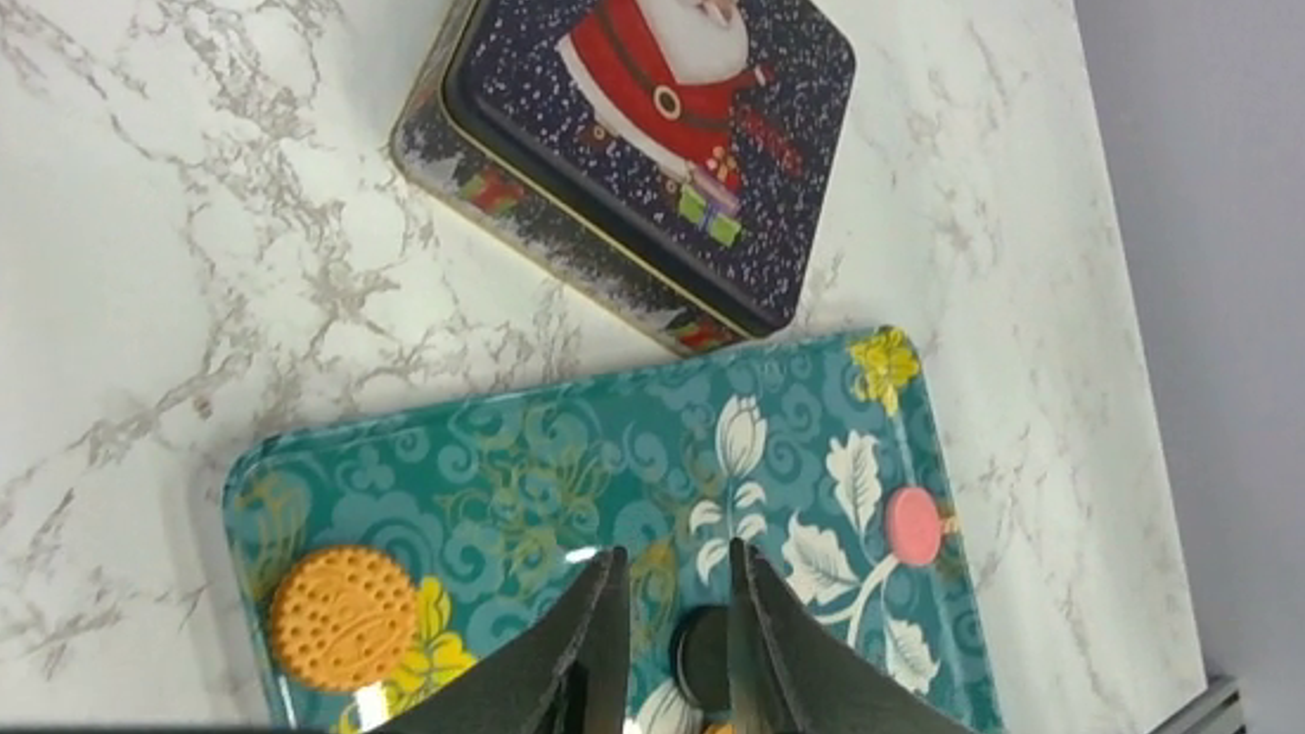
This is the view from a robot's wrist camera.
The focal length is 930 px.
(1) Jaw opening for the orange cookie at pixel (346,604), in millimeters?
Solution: 47
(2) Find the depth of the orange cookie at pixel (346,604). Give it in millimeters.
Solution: 305
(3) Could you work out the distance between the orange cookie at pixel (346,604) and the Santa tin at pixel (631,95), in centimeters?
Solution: 21.1
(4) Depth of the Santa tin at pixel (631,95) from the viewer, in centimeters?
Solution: 35.0
